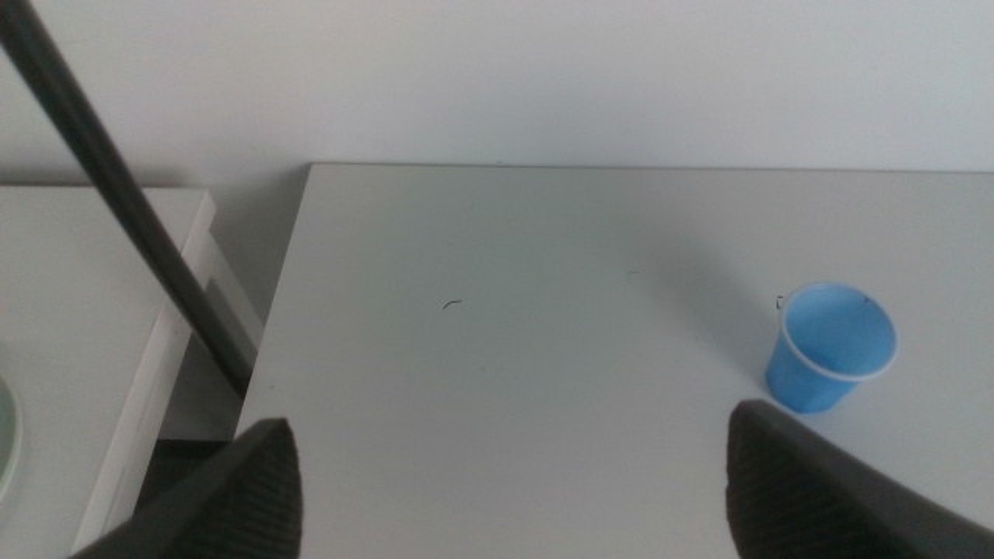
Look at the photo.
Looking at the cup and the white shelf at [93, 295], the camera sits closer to the cup.
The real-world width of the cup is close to 3.6 inches.
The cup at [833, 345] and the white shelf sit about 22.3 inches from each other.
